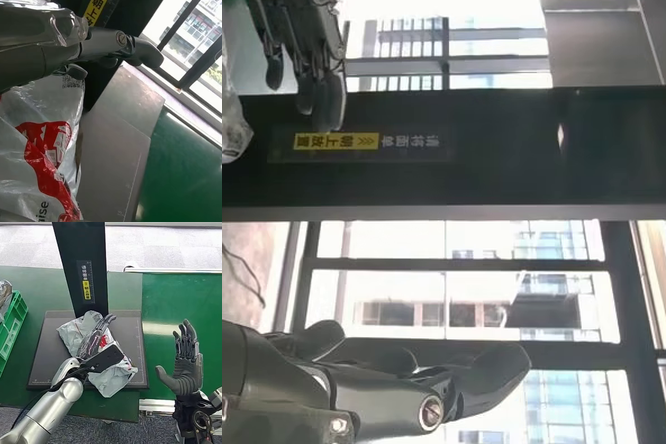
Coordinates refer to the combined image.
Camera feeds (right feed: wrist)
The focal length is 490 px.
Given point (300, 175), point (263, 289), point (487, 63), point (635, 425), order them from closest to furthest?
point (300, 175) < point (263, 289) < point (635, 425) < point (487, 63)

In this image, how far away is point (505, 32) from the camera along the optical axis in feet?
13.54

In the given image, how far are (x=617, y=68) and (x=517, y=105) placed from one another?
11.335ft

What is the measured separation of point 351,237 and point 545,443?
203.5 centimetres

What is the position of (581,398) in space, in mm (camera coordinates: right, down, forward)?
(854, 1109, 3081)

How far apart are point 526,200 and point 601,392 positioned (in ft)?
9.64

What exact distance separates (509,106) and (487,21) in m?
4.01

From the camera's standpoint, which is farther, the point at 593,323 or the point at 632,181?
the point at 593,323

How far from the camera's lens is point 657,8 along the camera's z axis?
3.79 meters

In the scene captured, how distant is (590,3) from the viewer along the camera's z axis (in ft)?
12.99

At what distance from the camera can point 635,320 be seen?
3211mm

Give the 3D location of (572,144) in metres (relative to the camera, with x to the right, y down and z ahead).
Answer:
(0.133, -0.081, 0.525)

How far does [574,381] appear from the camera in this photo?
313.6 cm

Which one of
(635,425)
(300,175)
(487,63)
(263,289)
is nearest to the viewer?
(300,175)

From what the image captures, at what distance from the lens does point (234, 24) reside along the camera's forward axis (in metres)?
0.66

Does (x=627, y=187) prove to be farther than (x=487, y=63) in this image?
No

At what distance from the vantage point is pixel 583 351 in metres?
3.21

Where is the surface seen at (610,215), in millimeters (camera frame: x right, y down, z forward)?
(171, -6, 519)

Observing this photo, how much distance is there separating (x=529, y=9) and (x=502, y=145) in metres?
4.02

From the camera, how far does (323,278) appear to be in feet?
12.13

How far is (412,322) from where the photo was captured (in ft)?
11.51

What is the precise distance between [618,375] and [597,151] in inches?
115.21
